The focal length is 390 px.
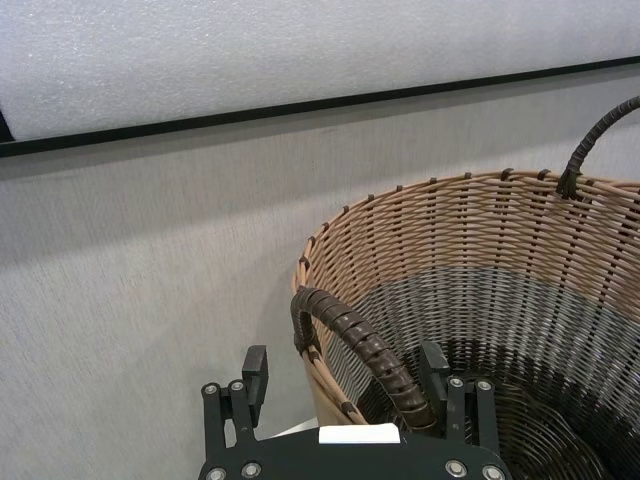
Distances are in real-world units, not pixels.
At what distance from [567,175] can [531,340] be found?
225 millimetres

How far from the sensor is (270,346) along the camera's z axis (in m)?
0.618

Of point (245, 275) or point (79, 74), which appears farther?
point (245, 275)

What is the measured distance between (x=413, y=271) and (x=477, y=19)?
1.073 ft

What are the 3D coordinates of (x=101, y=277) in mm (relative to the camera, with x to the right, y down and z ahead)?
(-252, 39, 459)

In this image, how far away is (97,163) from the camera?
15.94 inches

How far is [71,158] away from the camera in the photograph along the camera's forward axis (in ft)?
1.289

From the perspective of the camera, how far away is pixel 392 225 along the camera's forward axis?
47.3 centimetres

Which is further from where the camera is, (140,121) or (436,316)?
(436,316)

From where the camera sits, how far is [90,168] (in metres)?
0.404

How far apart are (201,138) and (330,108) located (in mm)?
151

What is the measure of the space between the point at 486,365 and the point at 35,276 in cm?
58.2

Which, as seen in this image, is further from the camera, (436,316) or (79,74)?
(436,316)

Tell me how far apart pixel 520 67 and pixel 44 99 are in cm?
58.5

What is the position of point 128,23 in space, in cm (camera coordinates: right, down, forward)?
(-16.5, -19.5, 34.3)

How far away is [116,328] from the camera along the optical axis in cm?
49.6

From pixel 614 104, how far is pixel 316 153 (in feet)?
1.969

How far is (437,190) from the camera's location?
468 mm

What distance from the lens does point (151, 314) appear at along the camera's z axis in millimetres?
508

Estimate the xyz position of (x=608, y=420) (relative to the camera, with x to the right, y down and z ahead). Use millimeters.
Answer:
(349, 210, 464)

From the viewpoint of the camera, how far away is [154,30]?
1.160ft
